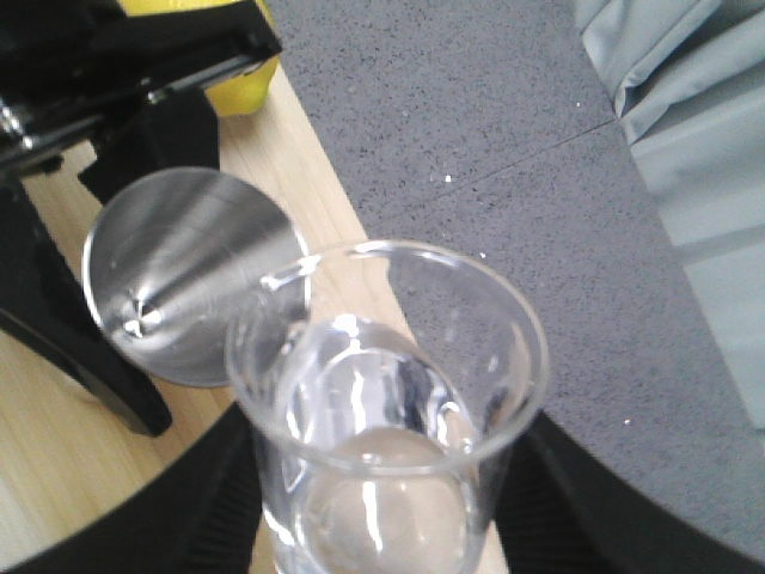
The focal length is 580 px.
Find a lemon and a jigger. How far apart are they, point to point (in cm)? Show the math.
Lemon: at (237, 96), depth ≈ 24.9 cm
Jigger: at (179, 248), depth ≈ 13.3 cm
Gap across the image ≈ 7.1 cm
Depth gap = 24.9 − 13.3 = 11.6 cm
Total distance = √(gap across the image² + depth gap²) = √(7.1² + 11.6²) = 13.6 cm
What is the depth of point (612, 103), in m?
0.54
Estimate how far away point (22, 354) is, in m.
0.22
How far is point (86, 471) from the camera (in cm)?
22.4
